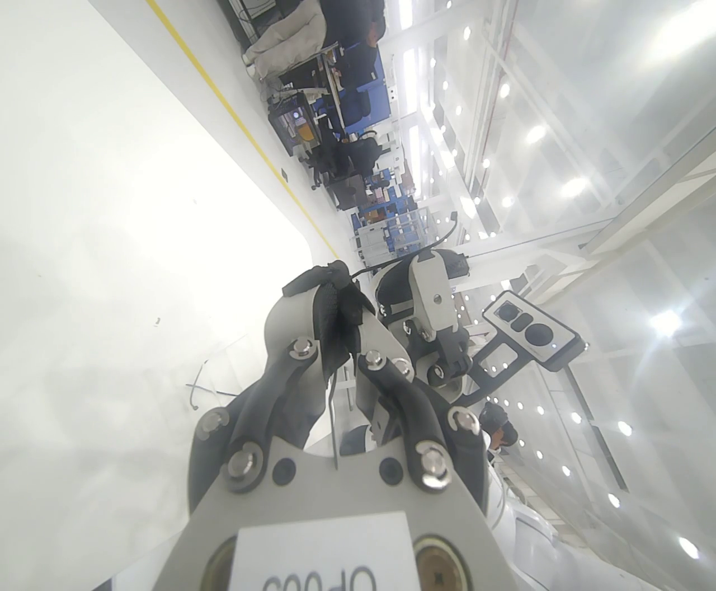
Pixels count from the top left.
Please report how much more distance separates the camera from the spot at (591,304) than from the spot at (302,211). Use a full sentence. The range offset of the spot at (591,304) beyond the spot at (302,211) is 57.9 inches.
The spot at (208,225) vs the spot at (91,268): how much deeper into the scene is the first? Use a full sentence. Along the optical axis, the spot at (208,225) is offset behind the spot at (91,268) by 6.8 inches.
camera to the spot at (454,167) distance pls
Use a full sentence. The camera is separated from the spot at (454,167) by 236.4 inches.
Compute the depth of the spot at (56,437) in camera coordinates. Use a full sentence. The photo places the spot at (56,437) at a depth of 7.4 inches.
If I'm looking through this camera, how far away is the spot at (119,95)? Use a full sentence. Seen from the camera, the spot at (119,95) lies at a depth of 12.5 inches.
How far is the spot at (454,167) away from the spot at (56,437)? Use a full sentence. In the real scene, the spot at (454,167) and the spot at (56,437) are separated by 283.6 inches, point to point.
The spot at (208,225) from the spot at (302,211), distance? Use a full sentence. The actual distance between the spot at (208,225) and the spot at (302,211) is close to 105.4 inches.
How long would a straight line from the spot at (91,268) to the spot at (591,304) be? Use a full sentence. The distance of the spot at (91,268) from the spot at (591,304) is about 244.5 inches.
